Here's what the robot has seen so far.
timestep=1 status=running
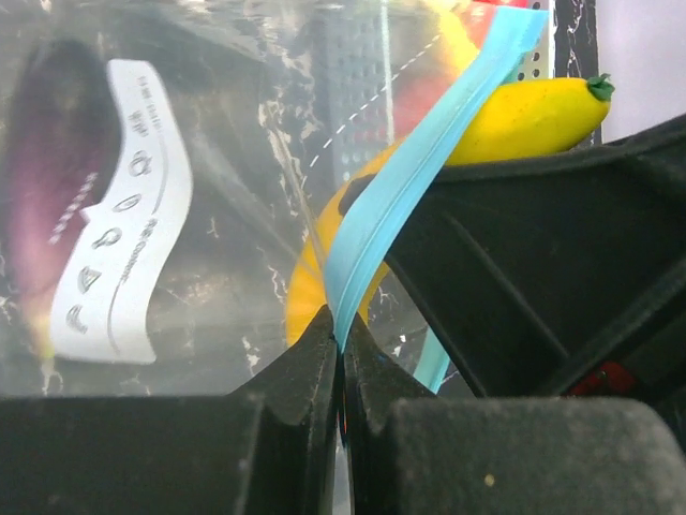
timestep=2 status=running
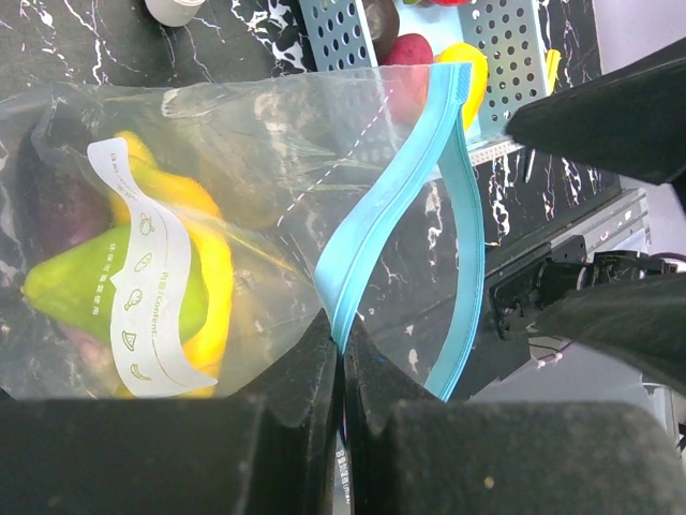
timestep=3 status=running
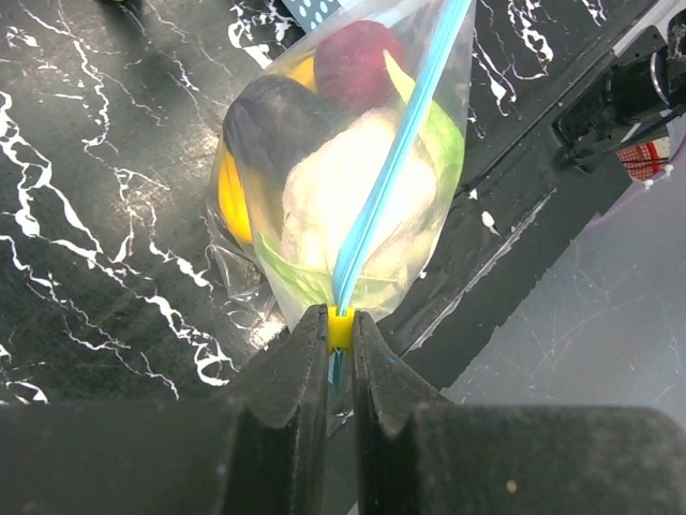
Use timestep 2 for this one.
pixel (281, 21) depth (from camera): 0.376 m
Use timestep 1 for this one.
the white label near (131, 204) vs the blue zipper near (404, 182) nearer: the blue zipper
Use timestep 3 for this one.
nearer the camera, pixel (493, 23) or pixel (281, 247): pixel (281, 247)
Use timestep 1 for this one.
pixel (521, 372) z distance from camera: 0.109 m
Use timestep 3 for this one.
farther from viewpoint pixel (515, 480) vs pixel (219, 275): pixel (219, 275)
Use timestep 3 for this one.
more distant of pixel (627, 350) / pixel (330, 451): pixel (627, 350)
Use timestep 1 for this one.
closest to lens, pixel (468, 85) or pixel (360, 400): pixel (360, 400)
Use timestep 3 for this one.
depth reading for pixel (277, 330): 0.385 m
